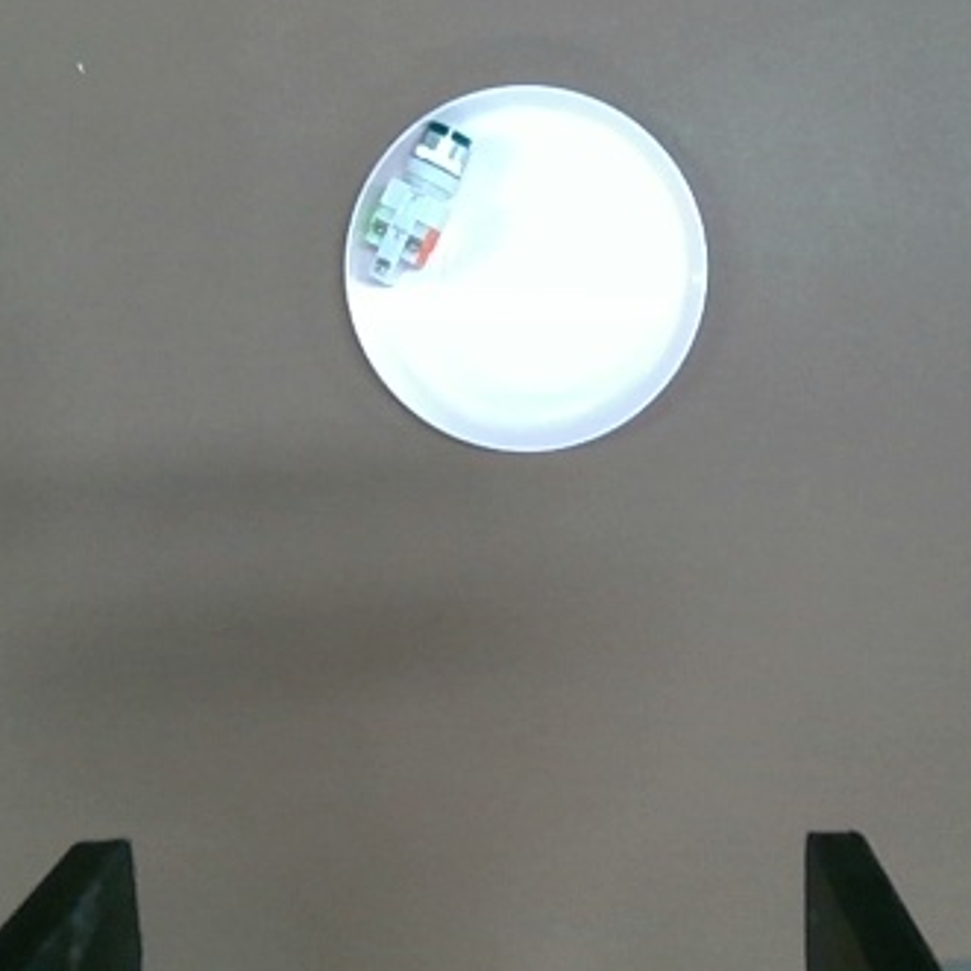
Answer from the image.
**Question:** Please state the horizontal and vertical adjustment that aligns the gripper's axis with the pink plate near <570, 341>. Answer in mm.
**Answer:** 27 millimetres right, 63 millimetres up

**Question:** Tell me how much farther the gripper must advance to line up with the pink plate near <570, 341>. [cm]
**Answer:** 44.0 centimetres

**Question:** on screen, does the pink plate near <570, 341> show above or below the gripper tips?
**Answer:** above

